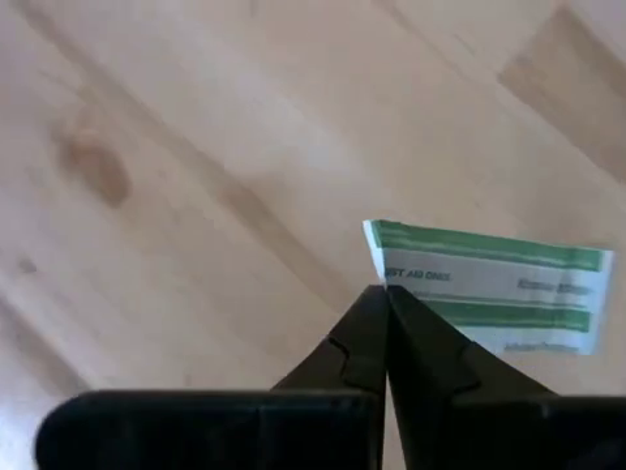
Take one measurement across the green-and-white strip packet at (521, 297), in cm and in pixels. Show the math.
Physical span ≈ 7.2 cm
Opposite edges: (380, 279), (604, 308)
Span in pixels = sqrt((604 - 380)^2 + (308 - 279)^2) = 226 px
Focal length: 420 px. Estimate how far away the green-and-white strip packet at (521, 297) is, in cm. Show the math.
Distance from the camera = focal length * physical span / span in pixels = 420 * 7.2 / 226 = 13.4 cm
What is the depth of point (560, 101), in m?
0.13
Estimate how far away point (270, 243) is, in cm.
14.6
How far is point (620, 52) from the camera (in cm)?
12.9
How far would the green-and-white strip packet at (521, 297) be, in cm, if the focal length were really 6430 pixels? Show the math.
Distance from the camera = focal length * physical span / span in pixels = 6430 * 7.2 / 226 = 204.8 cm
